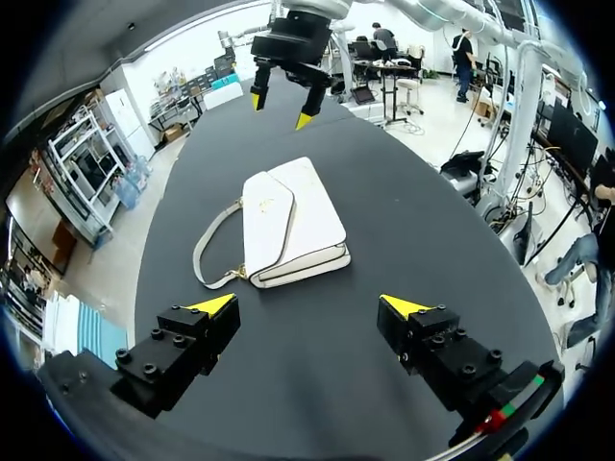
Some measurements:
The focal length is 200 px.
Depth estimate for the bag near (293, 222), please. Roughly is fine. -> The bag near (293, 222) sits about 26 cm away.
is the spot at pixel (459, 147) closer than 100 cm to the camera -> No.
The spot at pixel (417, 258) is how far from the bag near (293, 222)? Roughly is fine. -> Straight line: 18 cm.
